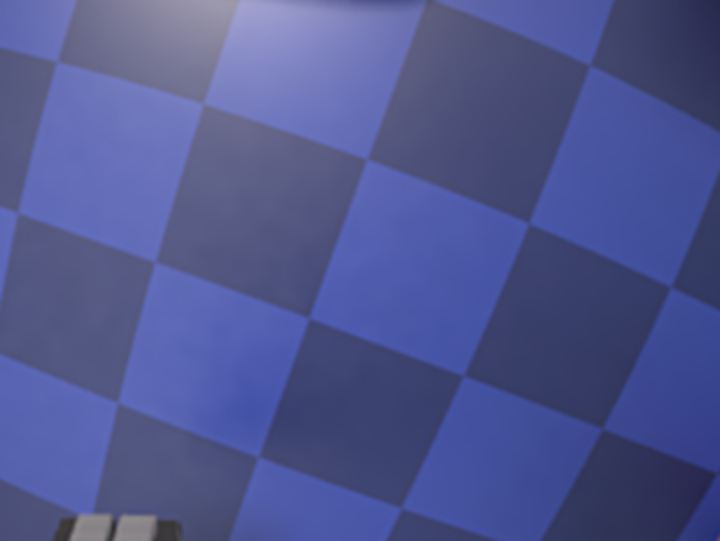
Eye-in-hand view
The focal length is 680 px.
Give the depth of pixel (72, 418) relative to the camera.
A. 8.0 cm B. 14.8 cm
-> B. 14.8 cm
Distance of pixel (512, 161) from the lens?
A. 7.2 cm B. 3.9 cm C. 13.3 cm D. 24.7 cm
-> C. 13.3 cm
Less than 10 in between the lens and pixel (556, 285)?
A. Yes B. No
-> A. Yes
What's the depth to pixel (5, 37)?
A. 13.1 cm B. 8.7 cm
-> A. 13.1 cm
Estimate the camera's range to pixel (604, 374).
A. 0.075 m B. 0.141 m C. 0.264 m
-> B. 0.141 m
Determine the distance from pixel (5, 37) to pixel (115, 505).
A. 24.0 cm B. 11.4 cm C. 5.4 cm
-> B. 11.4 cm
